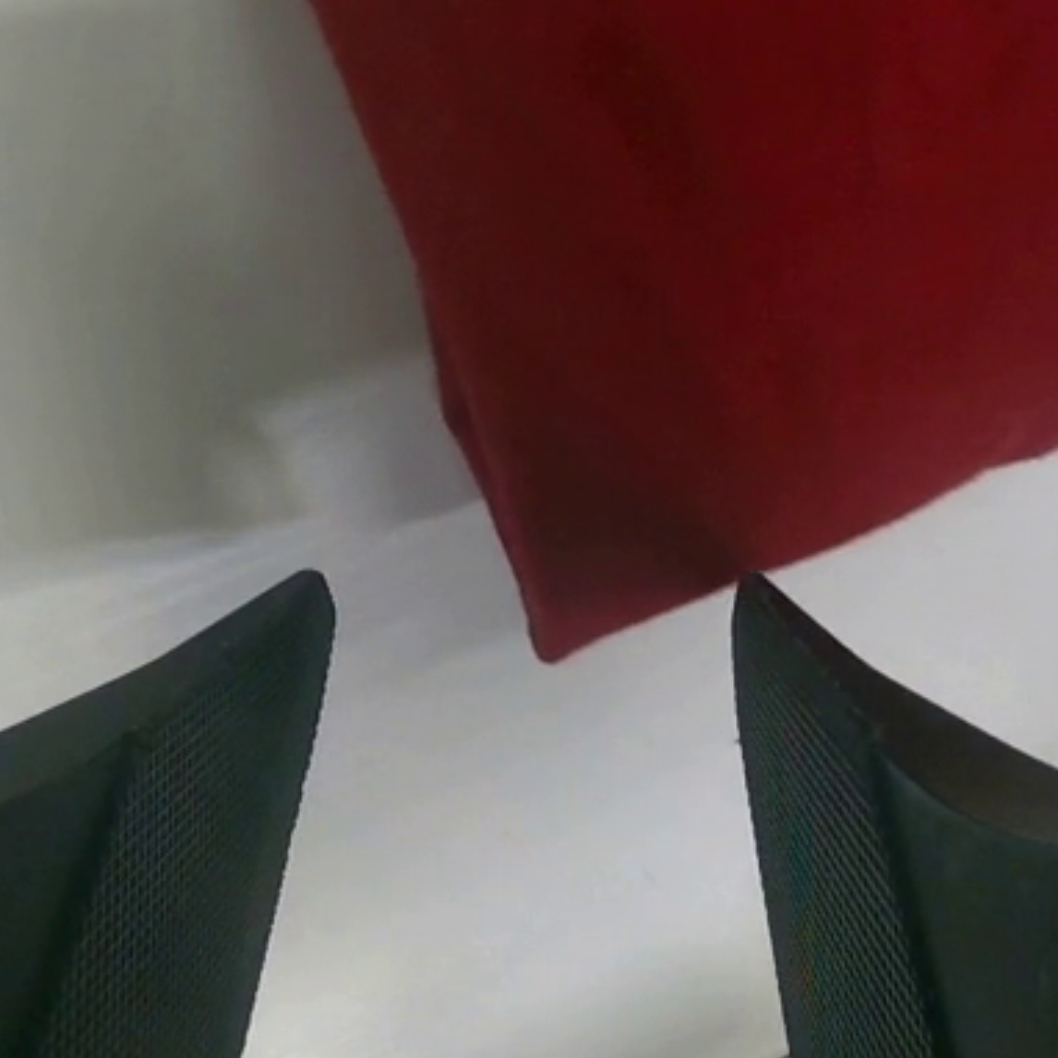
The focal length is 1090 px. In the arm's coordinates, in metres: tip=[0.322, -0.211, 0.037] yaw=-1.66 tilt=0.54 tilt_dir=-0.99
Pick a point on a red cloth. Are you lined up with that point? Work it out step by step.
Red cloth: pixel (848, 148)
Spot straight below the gripper: (497, 553)
Gap right in the image ≈ 0.048 m
Gap up in the image ≈ 0.055 m
Image right, in the arm's axes = (cos(yaw), sin(yaw)) = (cos(-1.66), sin(-1.66)) = (-0.089, -0.996)
Image up, in the arm's axes = (-sin(yaw), cos(yaw)) = (0.996, -0.089)
Move = gap right · image right + gap up · image up = 0.048 · (-0.089, -0.996) + 0.055 · (0.996, -0.089) = (0.051, -0.053) m
Goal = tip + move = (0.322, -0.211) + (0.051, -0.053) = (0.373, -0.264) m
Length of the move = √(0.051² + (-0.053)²) = 0.074 m
Lined up (within 0.02 m)? 0.074 ≥ 0.02, so no
